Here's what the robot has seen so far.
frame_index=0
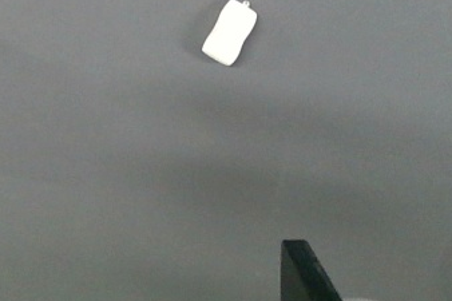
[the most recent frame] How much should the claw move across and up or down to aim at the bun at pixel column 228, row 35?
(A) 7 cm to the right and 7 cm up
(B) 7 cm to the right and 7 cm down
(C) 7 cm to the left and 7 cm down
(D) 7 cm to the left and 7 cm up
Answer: A
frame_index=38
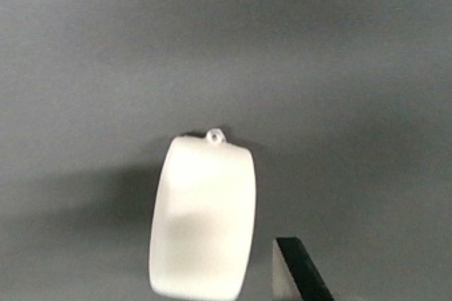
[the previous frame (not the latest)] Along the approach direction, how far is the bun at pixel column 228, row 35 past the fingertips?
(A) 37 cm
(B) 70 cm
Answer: A
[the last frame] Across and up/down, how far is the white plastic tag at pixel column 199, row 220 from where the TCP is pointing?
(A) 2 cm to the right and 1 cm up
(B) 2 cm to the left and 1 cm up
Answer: A
